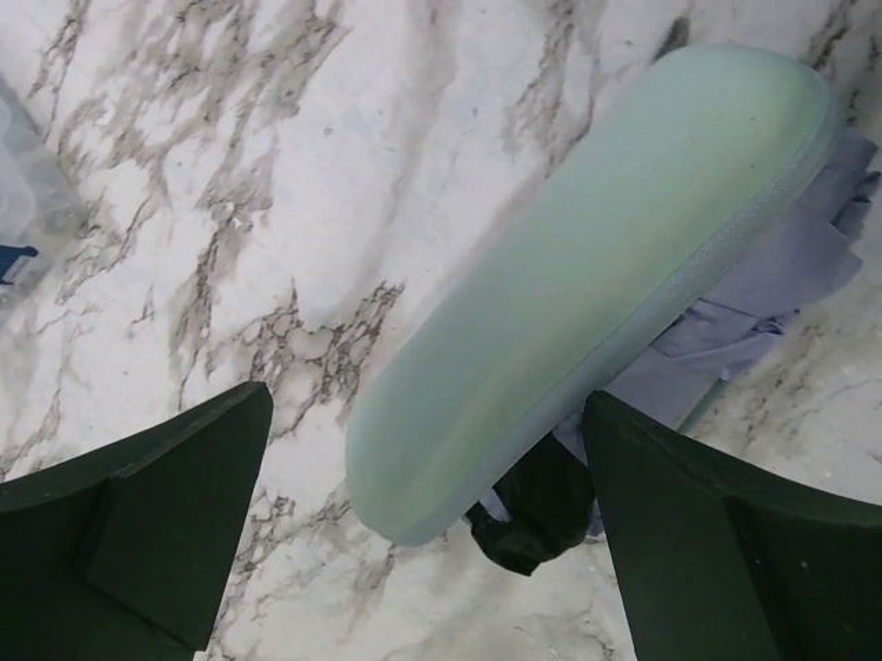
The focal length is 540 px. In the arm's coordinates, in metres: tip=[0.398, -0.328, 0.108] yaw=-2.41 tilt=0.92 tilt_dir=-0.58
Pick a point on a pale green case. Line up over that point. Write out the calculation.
Pale green case: at (721, 134)
Where the gripper would land: (431, 401)
Gap right in the image: about 0.076 m
Gap up in the image: about 0.066 m
Image right, in the arm's axes = (cos(yaw), sin(yaw)) = (cos(-2.41), sin(-2.41)) = (-0.744, -0.668)
Image up, in the arm's axes = (-sin(yaw), cos(yaw)) = (0.668, -0.744)
Move = gap right * image right + gap up * image up = 0.076 * (-0.744, -0.668) + 0.066 * (0.668, -0.744) = (-0.012, -0.100) m
Goal = tip + move = (0.398, -0.328) + (-0.012, -0.100) = (0.386, -0.428) m
Distance to move = sqrt((-0.012)^2 + (-0.100)^2) = 0.101 m
Lined up before moving (within 0.02 m)? 0.101 >= 0.02, so no
